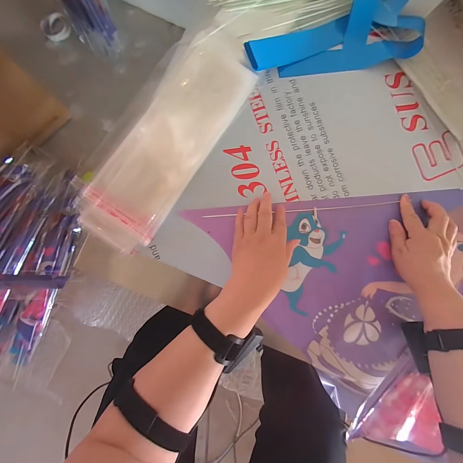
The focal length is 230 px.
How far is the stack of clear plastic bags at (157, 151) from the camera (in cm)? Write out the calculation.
Edge pixels: (231, 25), (91, 232)
Actual span ≈ 39.6 cm
Span in the image = √((231 - 91)² + (232 - 25)²) = 250 px
Depth = focal length × actual span / span in the image = 230 × 39.6 / 250 = 36.4 cm
